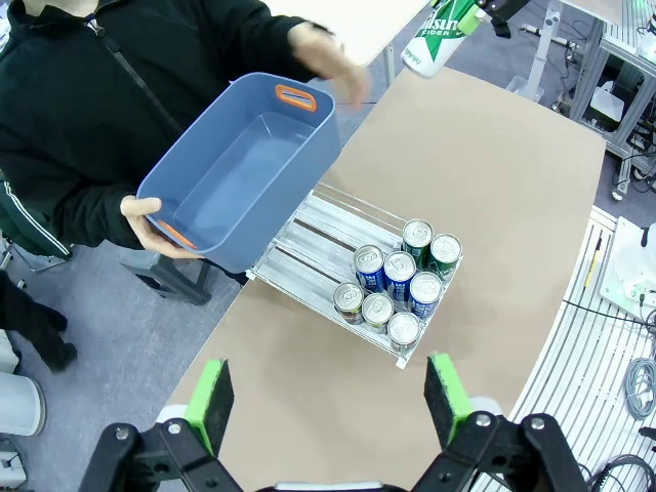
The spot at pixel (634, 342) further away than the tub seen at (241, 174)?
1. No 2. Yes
2
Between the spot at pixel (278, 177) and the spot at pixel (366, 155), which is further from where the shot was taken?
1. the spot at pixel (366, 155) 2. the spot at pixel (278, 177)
1
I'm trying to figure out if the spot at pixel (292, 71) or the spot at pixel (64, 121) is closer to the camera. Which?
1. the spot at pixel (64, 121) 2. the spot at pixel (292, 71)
1
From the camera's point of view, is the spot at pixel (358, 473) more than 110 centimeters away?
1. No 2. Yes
1
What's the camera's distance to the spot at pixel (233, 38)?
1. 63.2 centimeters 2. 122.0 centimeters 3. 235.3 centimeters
1
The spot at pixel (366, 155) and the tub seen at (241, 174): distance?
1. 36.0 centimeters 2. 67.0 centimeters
1
